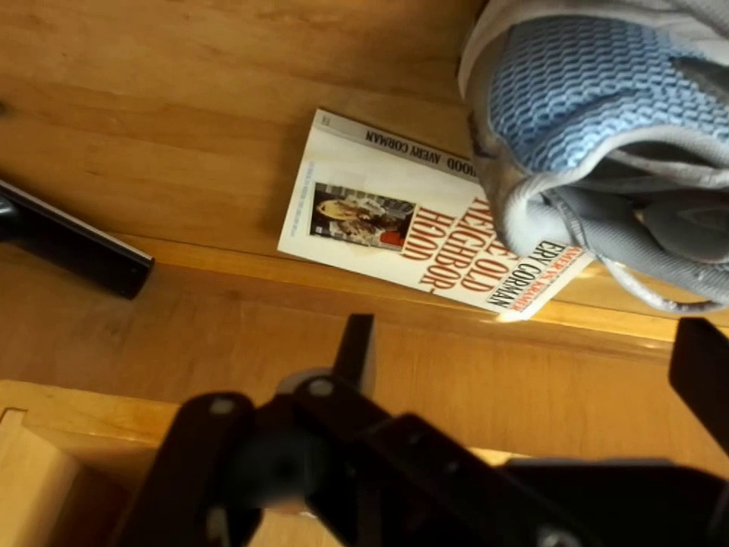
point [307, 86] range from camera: 27 cm.
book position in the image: [375, 219]
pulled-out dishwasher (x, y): No pulled-out dishwasher in view.
